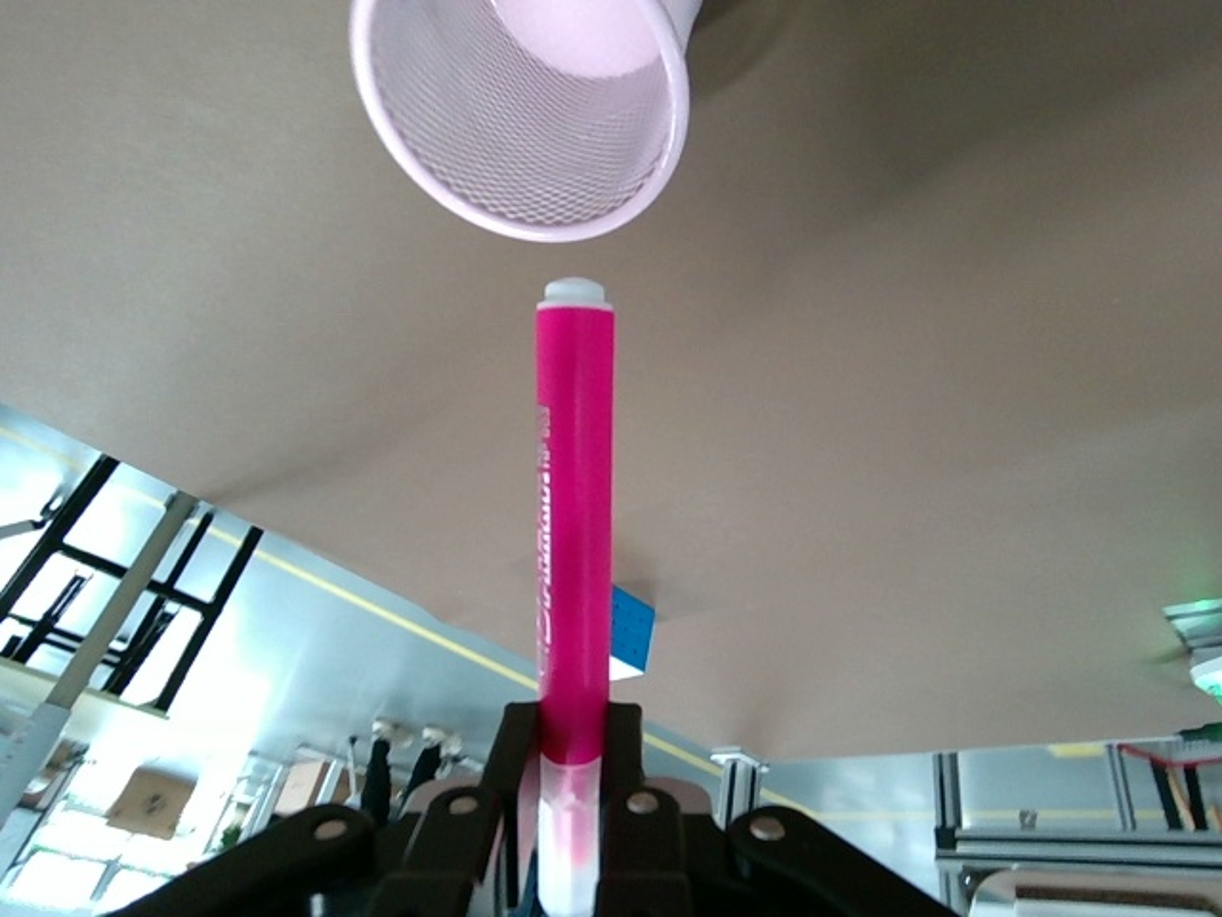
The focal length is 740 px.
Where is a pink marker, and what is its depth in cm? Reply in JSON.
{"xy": [575, 319], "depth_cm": 13.1}
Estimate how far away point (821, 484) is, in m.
0.469
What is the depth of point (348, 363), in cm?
45.1
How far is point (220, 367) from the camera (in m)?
0.476
